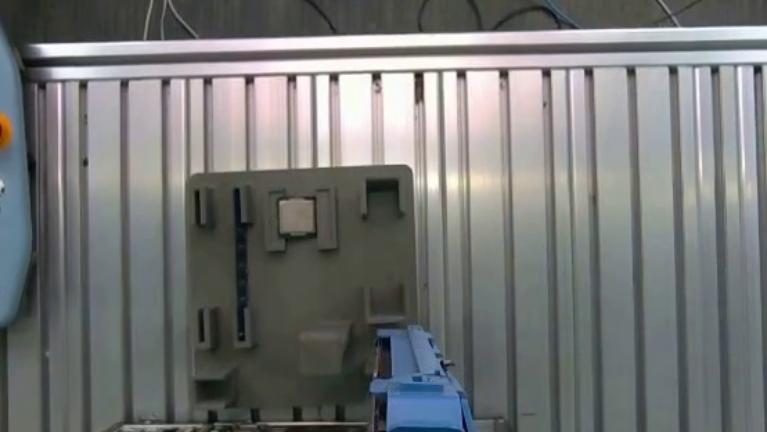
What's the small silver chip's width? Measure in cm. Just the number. 3.2
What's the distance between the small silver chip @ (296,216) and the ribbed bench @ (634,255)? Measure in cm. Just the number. 31.6
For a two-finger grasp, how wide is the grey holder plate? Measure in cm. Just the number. 21.2
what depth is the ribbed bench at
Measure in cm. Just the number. 51.4
